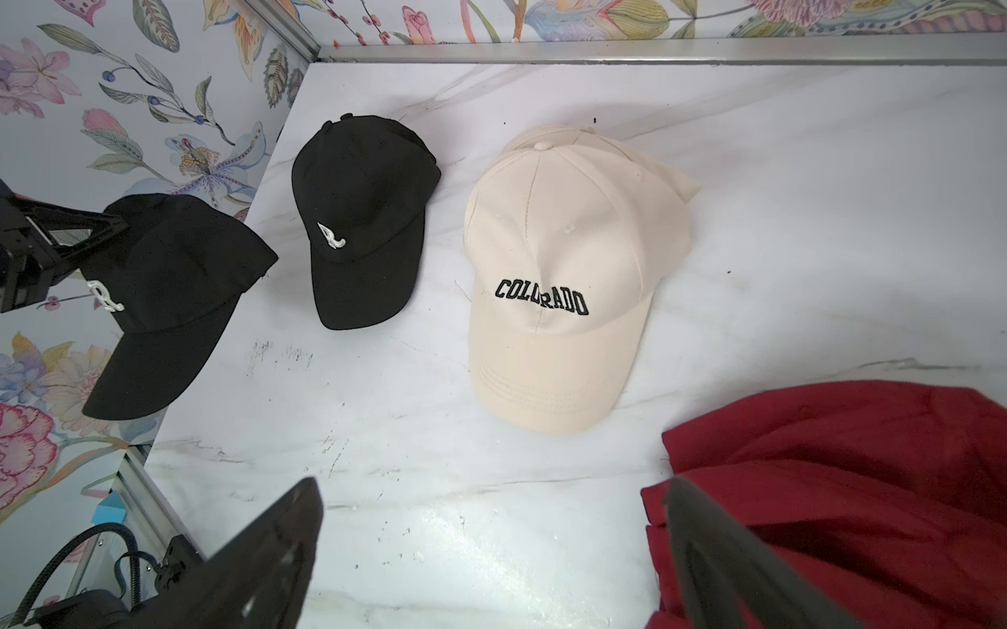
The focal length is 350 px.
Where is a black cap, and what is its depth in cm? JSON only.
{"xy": [365, 175], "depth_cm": 36.9}
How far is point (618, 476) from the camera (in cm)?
29.8
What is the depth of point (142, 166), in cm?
52.7
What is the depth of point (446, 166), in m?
0.445
